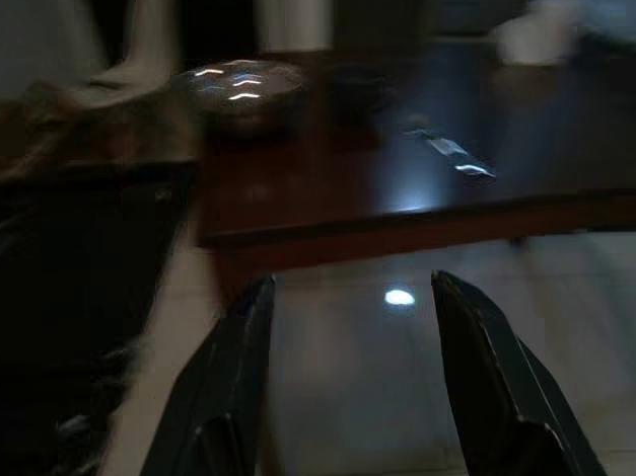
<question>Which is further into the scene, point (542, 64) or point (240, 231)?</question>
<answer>Point (542, 64).</answer>
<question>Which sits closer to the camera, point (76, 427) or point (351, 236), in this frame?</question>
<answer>Point (351, 236).</answer>
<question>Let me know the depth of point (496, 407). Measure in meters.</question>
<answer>0.071 metres.</answer>
